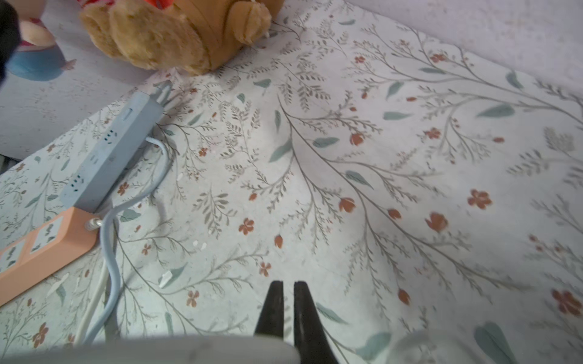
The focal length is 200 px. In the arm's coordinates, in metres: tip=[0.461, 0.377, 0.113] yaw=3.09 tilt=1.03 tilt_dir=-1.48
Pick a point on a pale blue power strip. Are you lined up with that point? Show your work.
Pale blue power strip: pixel (109, 150)
Going straight down, the gripper lands at: (315, 302)
Offset right in the image ≈ -0.266 m
Offset up in the image ≈ 0.166 m
Image right, in the arm's axes = (cos(yaw), sin(yaw)) = (cos(3.09), sin(3.09)) = (-0.999, 0.052)
Image up, in the arm's axes = (-sin(yaw), cos(yaw)) = (-0.052, -0.999)
Move = offset right · image right + offset up · image up = -0.266 · (-0.999, 0.052) + 0.166 · (-0.052, -0.999) = (0.257, -0.180) m
Target = tip + move = (0.461, 0.377) + (0.257, -0.180) = (0.718, 0.197) m
Length of the move = √(0.257² + (-0.180)²) = 0.314 m
Lined up (within 0.02 m)? 0.314 ≥ 0.02, so no
